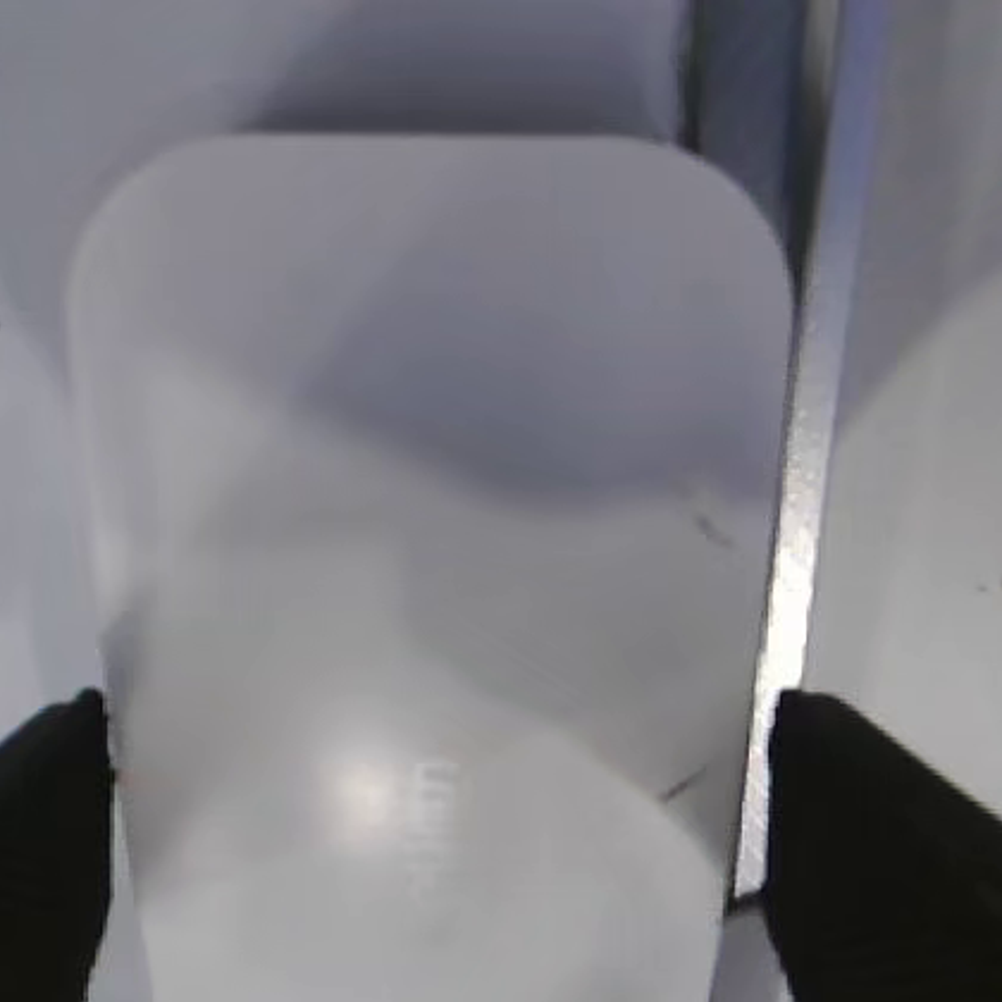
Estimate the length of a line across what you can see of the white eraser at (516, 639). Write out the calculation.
Real span ≈ 6.0 cm
Edge pixels: (108, 639), (755, 639)
Apparent span = 755 - 108 = 647 px
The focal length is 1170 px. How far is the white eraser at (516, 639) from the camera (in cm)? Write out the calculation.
Distance from the camera = focal length * real span / apparent span = 1170 * 6.0 / 647 = 10.9 cm
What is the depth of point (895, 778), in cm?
9.8
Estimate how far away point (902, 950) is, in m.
0.089
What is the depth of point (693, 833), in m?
0.117
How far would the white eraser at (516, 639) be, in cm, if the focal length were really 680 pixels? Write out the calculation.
Distance from the camera = focal length * real span / apparent span = 680 * 6.0 / 647 = 6.3 cm
